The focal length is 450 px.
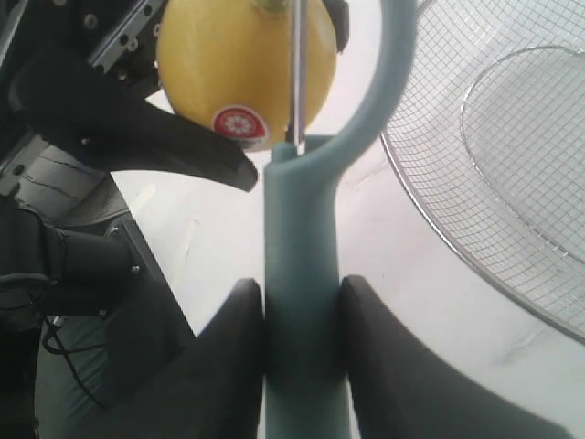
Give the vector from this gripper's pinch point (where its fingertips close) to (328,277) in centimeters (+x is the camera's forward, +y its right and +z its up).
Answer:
(-1.1, 1.0, 1.3)

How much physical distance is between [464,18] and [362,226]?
0.195 m

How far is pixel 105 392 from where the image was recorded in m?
0.521

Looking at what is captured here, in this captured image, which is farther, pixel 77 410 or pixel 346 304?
pixel 77 410

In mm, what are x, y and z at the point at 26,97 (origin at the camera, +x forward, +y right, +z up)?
(138, -80, 31)

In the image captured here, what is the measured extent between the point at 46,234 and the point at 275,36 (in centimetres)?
43.1

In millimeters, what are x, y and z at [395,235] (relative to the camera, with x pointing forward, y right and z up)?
(375, 86, -29)

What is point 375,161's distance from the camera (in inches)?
15.86

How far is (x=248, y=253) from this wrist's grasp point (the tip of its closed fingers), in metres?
0.338

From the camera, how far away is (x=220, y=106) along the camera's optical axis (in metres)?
0.126

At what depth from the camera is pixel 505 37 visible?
0.364 meters

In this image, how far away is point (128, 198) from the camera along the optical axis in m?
0.589

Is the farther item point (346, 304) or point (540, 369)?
point (540, 369)

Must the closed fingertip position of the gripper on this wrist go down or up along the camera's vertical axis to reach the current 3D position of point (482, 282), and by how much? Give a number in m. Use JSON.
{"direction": "down", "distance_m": 0.028}

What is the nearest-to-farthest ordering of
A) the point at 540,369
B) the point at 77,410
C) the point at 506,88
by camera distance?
the point at 540,369
the point at 506,88
the point at 77,410

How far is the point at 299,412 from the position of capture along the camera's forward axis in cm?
10.5

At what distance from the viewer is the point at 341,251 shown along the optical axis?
398mm

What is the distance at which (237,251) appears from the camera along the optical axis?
18.25 inches

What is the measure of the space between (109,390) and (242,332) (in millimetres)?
499

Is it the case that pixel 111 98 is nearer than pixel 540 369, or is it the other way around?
pixel 111 98

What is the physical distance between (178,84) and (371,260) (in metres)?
0.284

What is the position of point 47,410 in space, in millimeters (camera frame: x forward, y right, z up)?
(573, -307, -265)

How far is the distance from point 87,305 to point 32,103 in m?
0.423

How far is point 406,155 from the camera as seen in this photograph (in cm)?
38.5

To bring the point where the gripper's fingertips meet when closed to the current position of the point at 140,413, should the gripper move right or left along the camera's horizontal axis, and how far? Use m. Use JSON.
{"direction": "left", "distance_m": 0.022}

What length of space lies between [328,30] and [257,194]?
337 mm

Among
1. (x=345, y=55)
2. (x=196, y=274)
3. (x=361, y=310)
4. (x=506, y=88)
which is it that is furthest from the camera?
(x=196, y=274)
